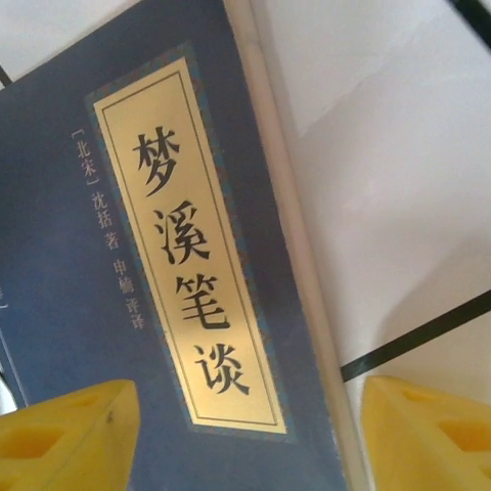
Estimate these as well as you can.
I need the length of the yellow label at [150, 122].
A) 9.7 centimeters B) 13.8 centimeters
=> A
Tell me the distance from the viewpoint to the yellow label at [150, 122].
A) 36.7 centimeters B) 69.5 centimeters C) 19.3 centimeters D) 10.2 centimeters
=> D
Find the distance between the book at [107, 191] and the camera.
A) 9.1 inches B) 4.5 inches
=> B
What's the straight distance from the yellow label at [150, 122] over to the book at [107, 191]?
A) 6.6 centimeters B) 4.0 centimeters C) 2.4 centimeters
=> C
